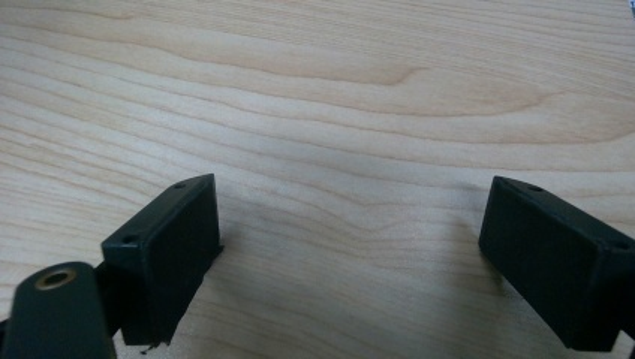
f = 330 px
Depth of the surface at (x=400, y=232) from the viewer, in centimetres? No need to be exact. about 10 centimetres
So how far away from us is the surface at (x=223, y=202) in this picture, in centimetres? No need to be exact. about 11 centimetres
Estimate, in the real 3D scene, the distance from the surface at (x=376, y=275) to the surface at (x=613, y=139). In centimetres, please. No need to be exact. about 10 centimetres
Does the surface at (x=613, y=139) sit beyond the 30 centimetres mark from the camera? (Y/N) N
